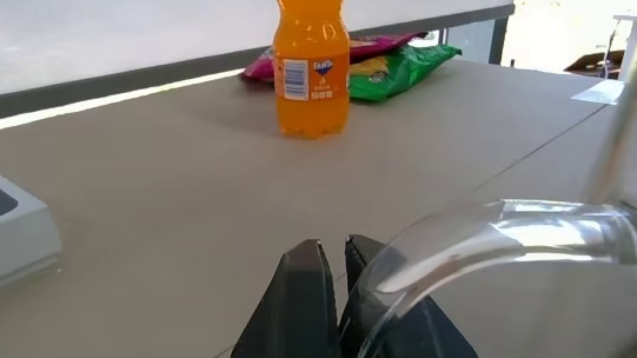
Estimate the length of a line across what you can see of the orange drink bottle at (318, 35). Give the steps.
True size ~ 6.0 cm
Edge pixels: (274, 35), (349, 35)
Size in pixels = 349 - 274 = 75 px
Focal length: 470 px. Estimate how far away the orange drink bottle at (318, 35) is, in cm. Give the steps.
Depth = focal length * true size / size in pixels = 470 * 6.0 / 75 = 37.6 cm
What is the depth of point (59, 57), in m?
0.61
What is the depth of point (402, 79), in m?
0.51
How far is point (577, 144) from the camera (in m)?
0.37
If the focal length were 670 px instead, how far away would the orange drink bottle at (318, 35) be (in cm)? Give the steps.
Depth = focal length * true size / size in pixels = 670 * 6.0 / 75 = 53.6 cm
